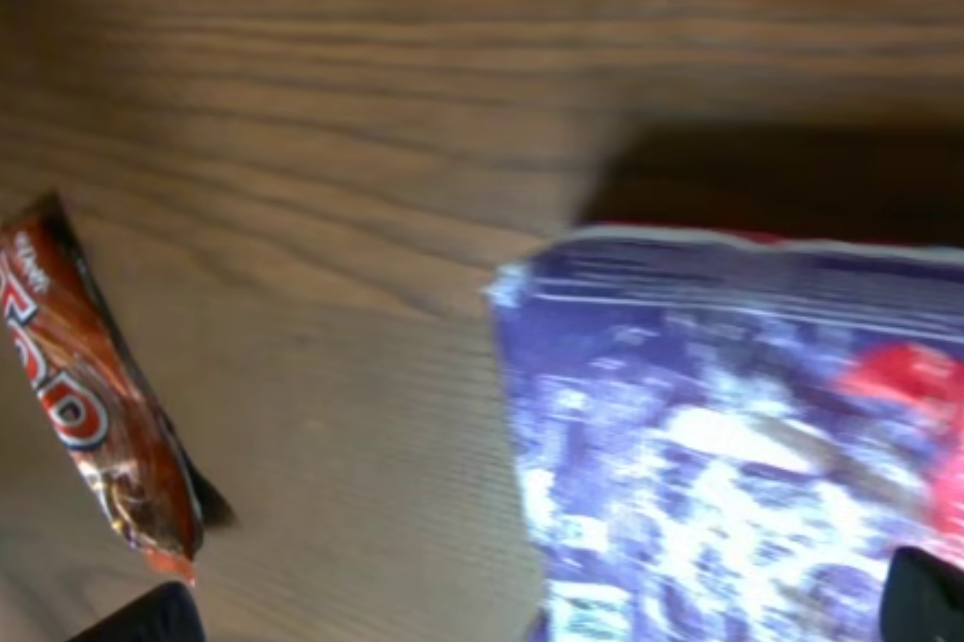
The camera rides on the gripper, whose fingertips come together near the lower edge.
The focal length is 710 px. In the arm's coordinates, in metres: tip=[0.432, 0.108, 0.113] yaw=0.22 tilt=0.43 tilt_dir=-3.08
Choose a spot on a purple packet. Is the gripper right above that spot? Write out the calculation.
Purple packet: at (801, 405)
Where the gripper would land: (654, 426)
Gap right in the image ≈ 0.029 m
Gap up in the image ≈ 0.010 m
Image right, in the arm's axes = (cos(yaw), sin(yaw)) = (cos(0.22), sin(0.22)) = (0.976, 0.218)
Image up, in the arm's axes = (-sin(yaw), cos(yaw)) = (-0.218, 0.976)
Move = gap right × image right + gap up × image up = 0.029 × (0.976, 0.218) + 0.010 × (-0.218, 0.976) = (0.026, 0.016) m
Target = tip + move = (0.432, 0.108) + (0.026, 0.016) = (0.458, 0.124) m
Distance to move = √(0.026² + 0.016²) = 0.031 m
Lined up (within 0.02 m)? 0.031 ≥ 0.02, so no
